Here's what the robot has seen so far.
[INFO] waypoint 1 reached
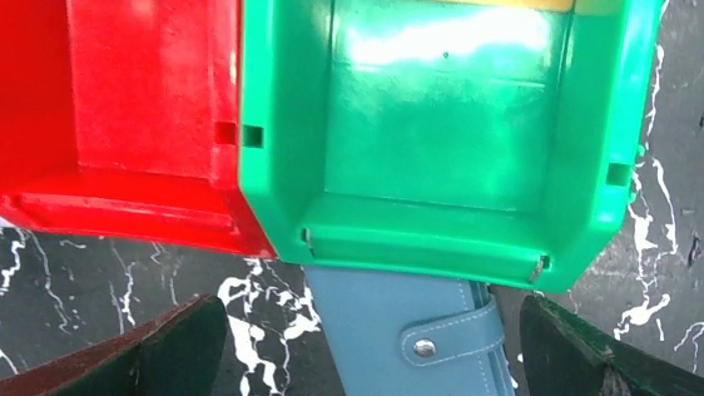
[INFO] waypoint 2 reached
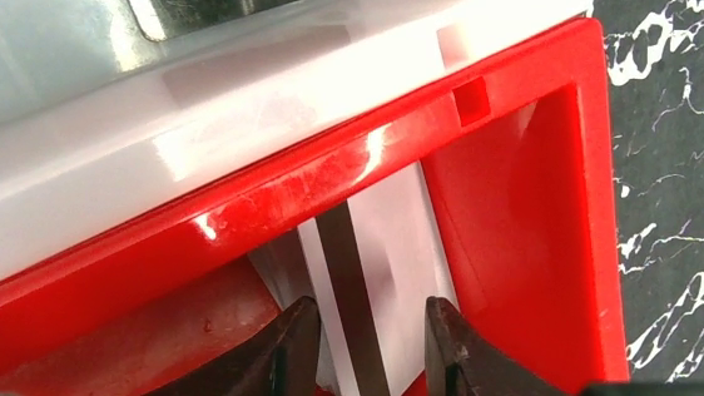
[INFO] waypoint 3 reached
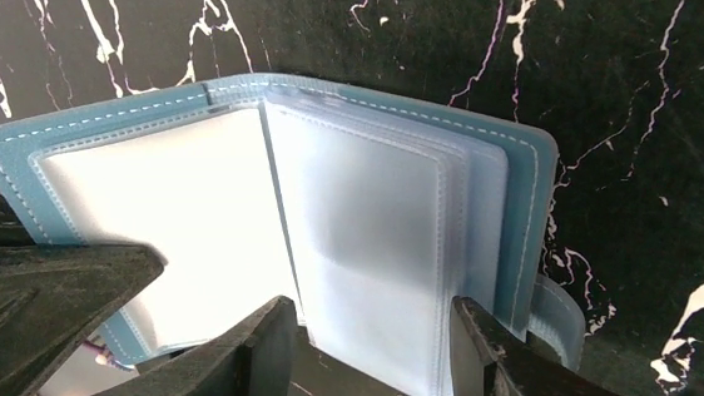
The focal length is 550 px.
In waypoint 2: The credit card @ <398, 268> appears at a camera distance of 176 millimetres.
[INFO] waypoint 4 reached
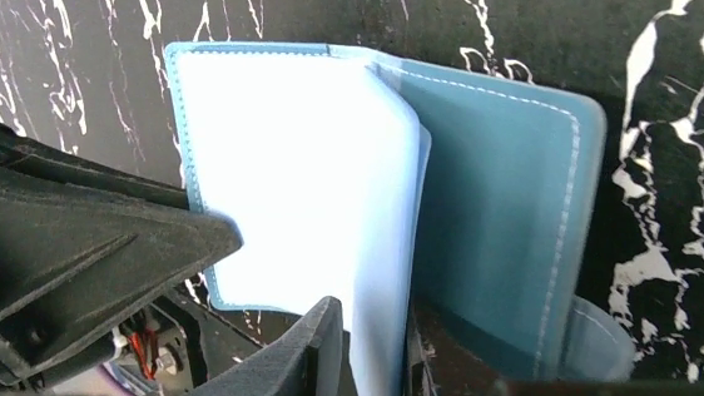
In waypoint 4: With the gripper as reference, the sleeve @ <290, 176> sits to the left.
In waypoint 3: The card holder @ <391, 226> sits 23 millimetres from the gripper's fingertips.
